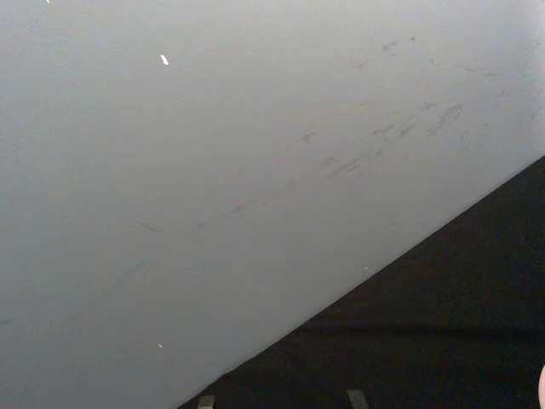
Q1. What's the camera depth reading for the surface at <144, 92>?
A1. ~0.340 m

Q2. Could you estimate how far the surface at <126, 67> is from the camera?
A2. ~0.333 m

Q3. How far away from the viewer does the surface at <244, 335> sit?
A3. ~0.397 m

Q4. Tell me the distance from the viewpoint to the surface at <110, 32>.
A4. ~0.325 m

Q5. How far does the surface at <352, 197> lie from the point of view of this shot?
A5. ~0.434 m

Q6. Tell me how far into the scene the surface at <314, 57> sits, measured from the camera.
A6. ~0.402 m

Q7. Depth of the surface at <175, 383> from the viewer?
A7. ~0.373 m

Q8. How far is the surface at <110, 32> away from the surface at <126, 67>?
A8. ~0.035 m

